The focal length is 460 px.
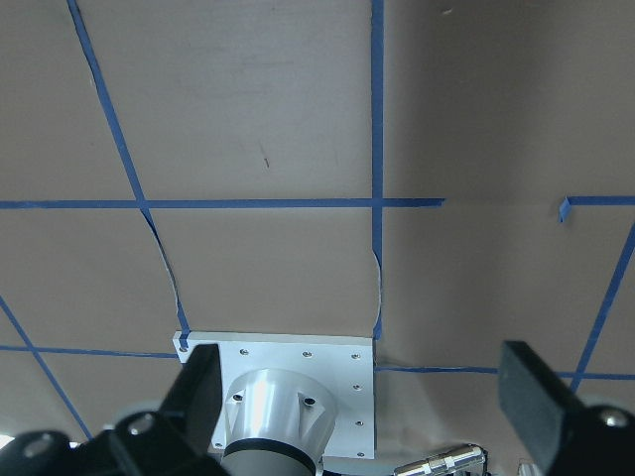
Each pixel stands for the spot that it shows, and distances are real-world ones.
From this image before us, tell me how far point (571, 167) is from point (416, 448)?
1.533 feet

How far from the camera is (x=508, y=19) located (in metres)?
0.34

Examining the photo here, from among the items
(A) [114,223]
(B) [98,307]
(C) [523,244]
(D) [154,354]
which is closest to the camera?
(C) [523,244]

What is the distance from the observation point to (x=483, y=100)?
374 mm

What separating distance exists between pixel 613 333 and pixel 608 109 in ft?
0.87

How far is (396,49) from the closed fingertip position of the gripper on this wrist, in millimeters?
275

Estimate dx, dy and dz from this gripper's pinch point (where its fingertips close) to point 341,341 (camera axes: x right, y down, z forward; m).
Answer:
(0.008, 0.085, 0.389)

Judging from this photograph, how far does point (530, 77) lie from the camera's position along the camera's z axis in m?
0.36

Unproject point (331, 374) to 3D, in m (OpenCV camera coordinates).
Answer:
(0.008, 0.171, 0.575)

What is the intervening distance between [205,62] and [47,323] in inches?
16.88

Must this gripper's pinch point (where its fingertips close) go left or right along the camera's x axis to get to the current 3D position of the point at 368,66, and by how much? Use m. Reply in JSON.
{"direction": "right", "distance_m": 0.023}

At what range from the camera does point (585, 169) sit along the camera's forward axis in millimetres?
399

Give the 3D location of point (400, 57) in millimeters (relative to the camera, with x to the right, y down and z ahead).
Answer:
(58, -140, 361)

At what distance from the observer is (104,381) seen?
663mm

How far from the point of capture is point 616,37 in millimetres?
337

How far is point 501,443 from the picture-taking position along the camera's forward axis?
2.117 feet

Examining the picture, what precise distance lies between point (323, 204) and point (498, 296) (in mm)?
212

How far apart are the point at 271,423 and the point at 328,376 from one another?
0.09 meters

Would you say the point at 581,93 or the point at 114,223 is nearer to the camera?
the point at 581,93

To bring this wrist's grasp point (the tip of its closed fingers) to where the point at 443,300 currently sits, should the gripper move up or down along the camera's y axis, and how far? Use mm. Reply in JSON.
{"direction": "down", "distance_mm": 31}

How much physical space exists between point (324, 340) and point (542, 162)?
30.5 centimetres

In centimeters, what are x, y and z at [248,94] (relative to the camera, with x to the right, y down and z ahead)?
(-6.5, -12.0, 39.1)

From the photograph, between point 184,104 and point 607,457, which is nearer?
point 607,457

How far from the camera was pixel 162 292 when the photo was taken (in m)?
0.54

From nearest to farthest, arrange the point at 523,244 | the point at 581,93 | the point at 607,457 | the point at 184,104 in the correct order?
the point at 607,457
the point at 581,93
the point at 184,104
the point at 523,244

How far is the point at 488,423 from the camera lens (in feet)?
2.04

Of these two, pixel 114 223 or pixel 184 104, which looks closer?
pixel 184 104
